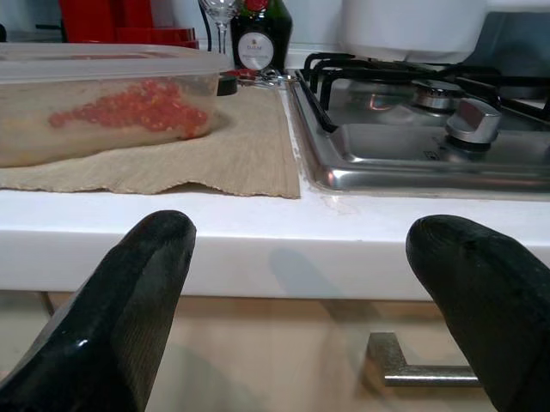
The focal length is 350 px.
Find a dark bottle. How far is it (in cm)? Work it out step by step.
Position in the image: (262, 26)
Endpoints: (231, 35), (290, 35)
Apparent size = 290 - 231 = 59 px
Actual size ≈ 9.3 cm
Depth = focal length · actual size / apparent size = 350 · 9.3 / 59 = 55.2 cm
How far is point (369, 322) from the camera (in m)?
0.20
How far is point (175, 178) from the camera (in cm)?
19.8
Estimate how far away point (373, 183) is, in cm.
19.9
